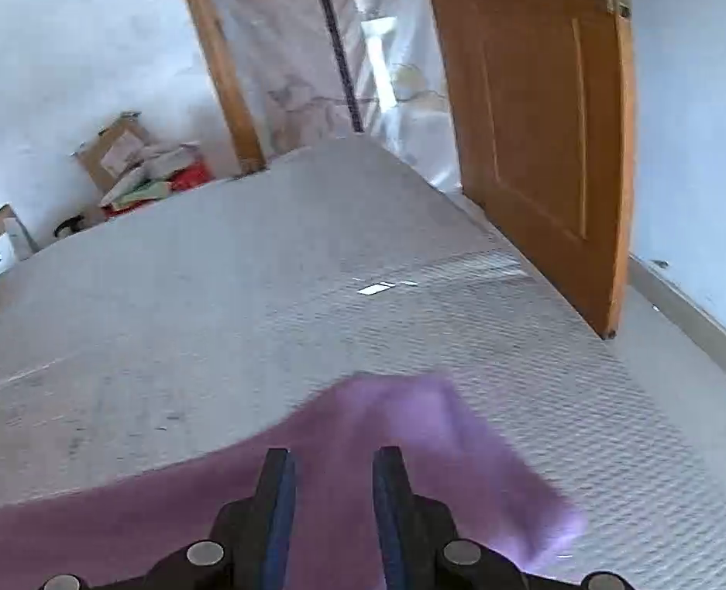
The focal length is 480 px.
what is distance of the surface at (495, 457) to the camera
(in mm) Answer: about 176 millimetres
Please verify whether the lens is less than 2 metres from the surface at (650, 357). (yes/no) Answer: yes
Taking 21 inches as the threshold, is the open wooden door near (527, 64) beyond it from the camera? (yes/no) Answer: yes
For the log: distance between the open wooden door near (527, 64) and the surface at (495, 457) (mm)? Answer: about 1253 millimetres
